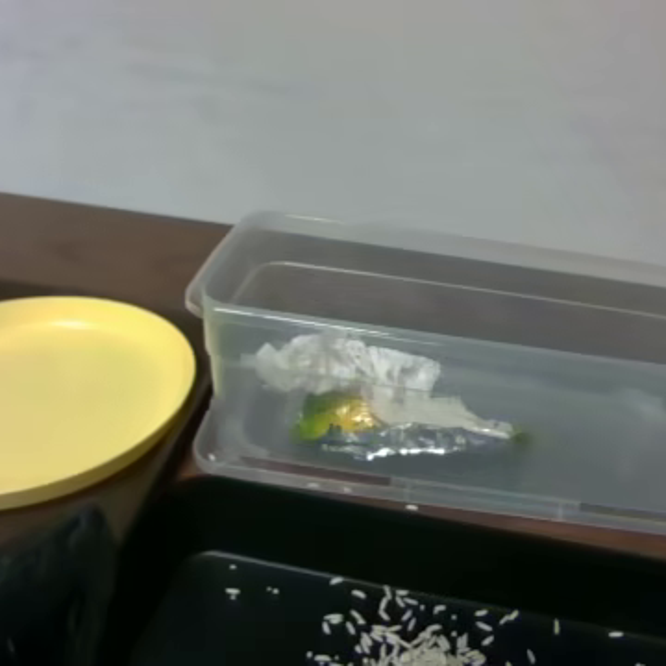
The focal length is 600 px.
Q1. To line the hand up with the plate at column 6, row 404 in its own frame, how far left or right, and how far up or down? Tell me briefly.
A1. You'd move 227 millimetres left and 110 millimetres down.

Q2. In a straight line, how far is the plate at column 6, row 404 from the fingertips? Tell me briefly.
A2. Estimated at 336 millimetres.

